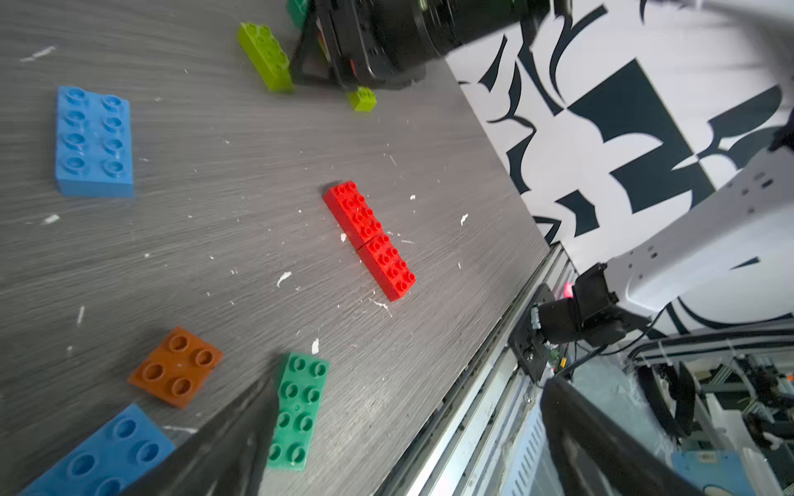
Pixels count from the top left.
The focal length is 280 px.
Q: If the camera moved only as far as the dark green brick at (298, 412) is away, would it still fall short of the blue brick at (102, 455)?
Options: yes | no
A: no
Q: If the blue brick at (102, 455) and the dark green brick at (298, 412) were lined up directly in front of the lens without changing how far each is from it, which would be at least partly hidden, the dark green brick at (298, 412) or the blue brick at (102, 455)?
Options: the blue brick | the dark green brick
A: the dark green brick
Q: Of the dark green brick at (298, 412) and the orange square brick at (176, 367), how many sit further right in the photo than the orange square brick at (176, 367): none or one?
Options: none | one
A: one
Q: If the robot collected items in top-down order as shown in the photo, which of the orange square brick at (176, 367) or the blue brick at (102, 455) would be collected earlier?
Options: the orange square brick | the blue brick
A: the orange square brick
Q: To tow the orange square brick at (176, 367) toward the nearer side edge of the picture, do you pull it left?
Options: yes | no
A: yes
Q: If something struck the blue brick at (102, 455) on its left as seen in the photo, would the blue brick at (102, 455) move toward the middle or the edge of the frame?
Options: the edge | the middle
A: the middle
